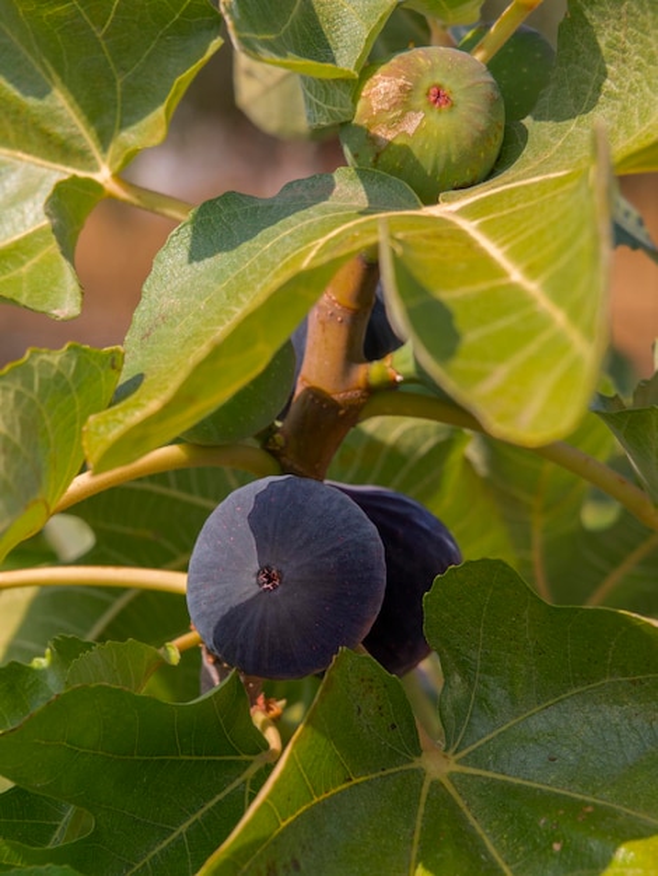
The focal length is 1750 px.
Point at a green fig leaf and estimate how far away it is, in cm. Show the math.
Pixel: (231, 300)
Edge pixels: (88, 456), (354, 174)
Span in pixels = √((354 - 88)² + (456 - 174)²) = 388 px
Physical span ≈ 8.4 cm
Distance = focal length × physical span / span in pixels = 1750 × 8.4 / 388 = 37.9 cm
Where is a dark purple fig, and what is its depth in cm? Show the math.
Pixel: (284, 577)
Edge pixels: (223, 661), (346, 496)
Span in pixels = √((346 - 223)² + (661 - 496)²) = 206 px
Physical span ≈ 4.8 cm
Distance = focal length × physical span / span in pixels = 1750 × 4.8 / 206 = 40.8 cm
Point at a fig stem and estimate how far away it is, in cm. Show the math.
Pixel: (168, 463)
Edge pixels: (59, 500), (269, 455)
Span in pixels = √((269 - 59)² + (500 - 455)²) = 215 px
Physical span ≈ 5.4 cm
Distance = focal length × physical span / span in pixels = 1750 × 5.4 / 215 = 44.0 cm
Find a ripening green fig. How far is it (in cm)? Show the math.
Pixel: (427, 121)
Edge pixels: (343, 126), (504, 115)
Span in pixels = √((504 - 343)² + (126 - 115)²) = 161 px
Physical span ≈ 3.9 cm
Distance = focal length × physical span / span in pixels = 1750 × 3.9 / 161 = 42.4 cm
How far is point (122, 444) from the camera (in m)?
0.35
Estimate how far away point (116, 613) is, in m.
0.57
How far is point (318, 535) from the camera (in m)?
0.41
